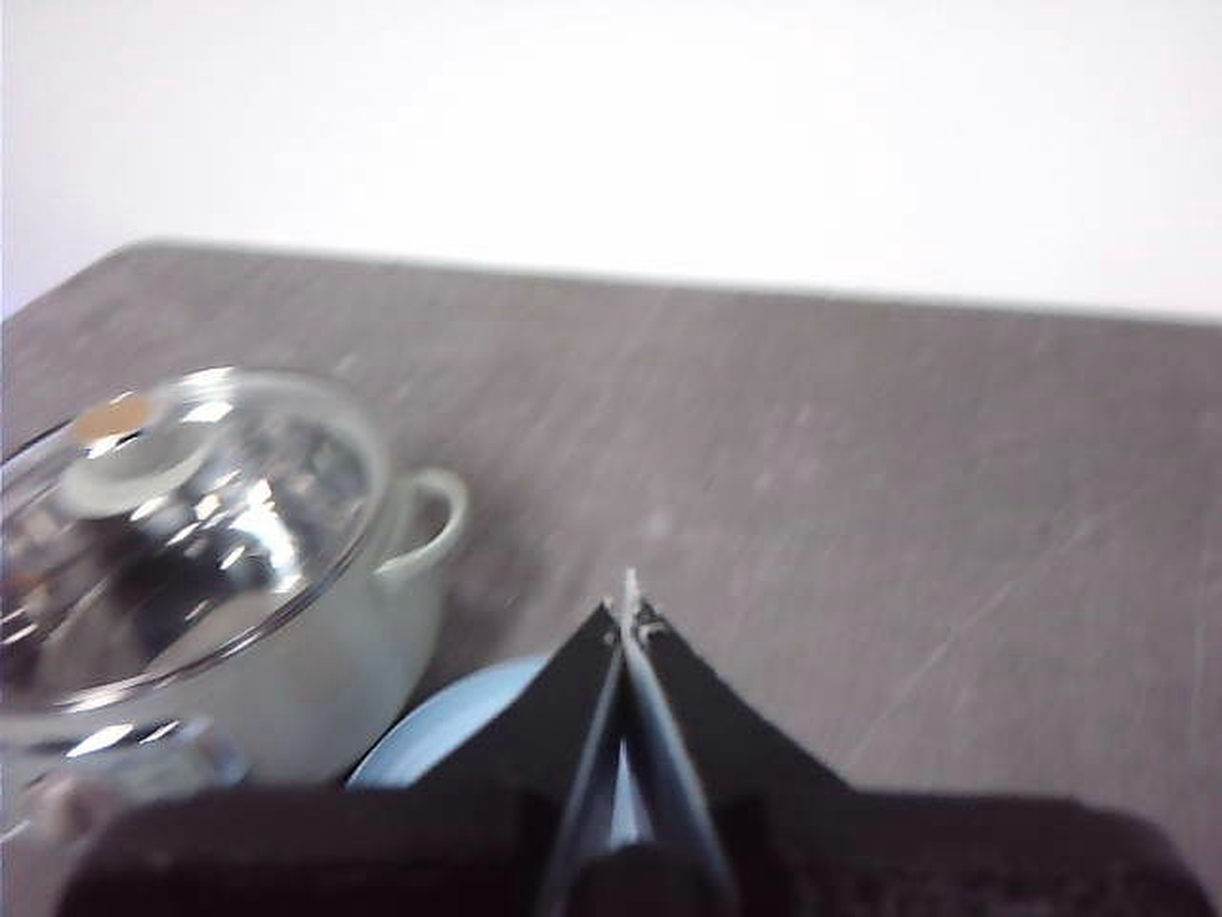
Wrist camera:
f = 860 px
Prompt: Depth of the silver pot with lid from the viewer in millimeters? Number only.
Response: 550

